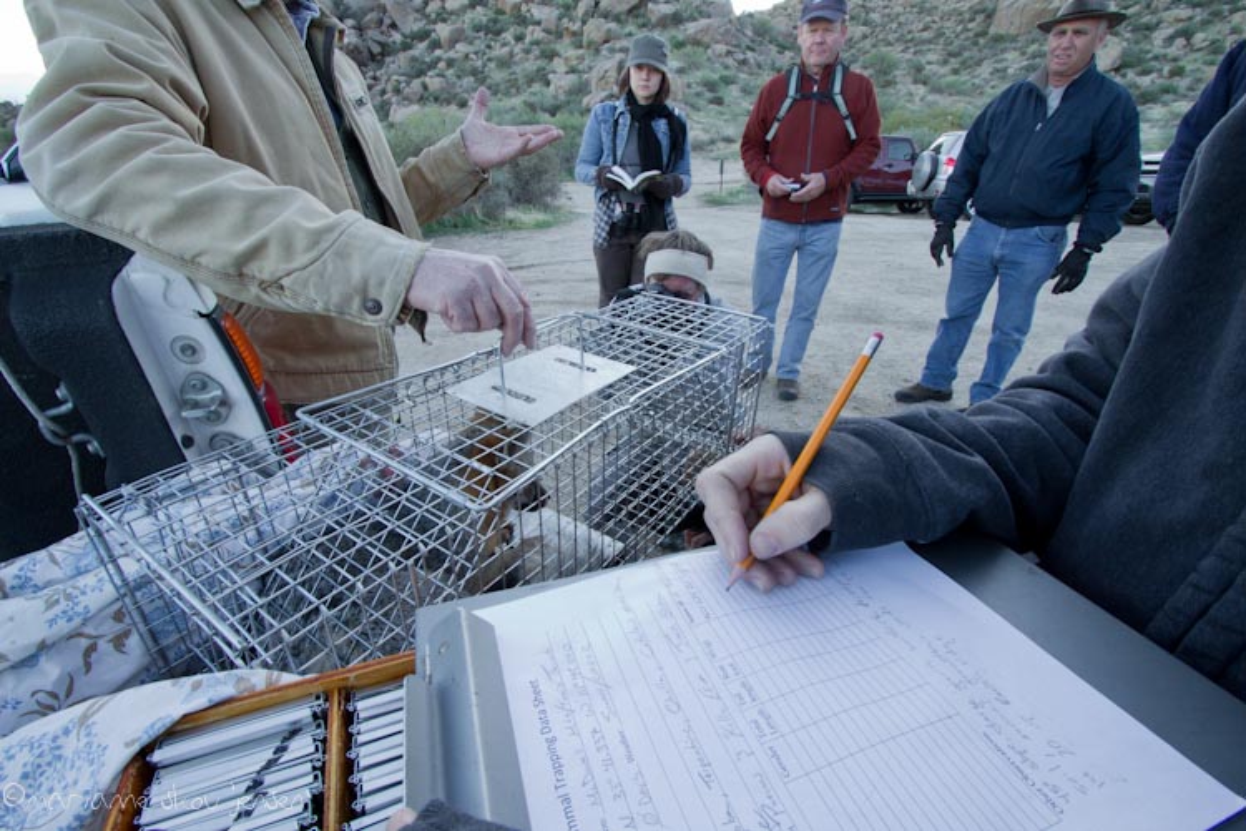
Identify whichever of the navy fleece jacket at pixel <1050, 158> and the woman holding book at pixel <635, 165> lies farther from the camera.
woman holding book
Which lies at a shorter distance from the camera: the point at <24, 509> or the point at <1223, 627>?
point at <1223, 627>
Work out how far the point at <1062, 557> is from the camera's viewpoint. (Unit: cm) Round it. Just the number.
73
how far away is the point at <1173, 627> from the camera in this shot
(Unit: cm) Round it. Just the number.
64
What distance is there between the point at <24, 509> and the navy fleece jacket at pixel <1050, 158>? (Unit: cm) Round it. Just the number.
254
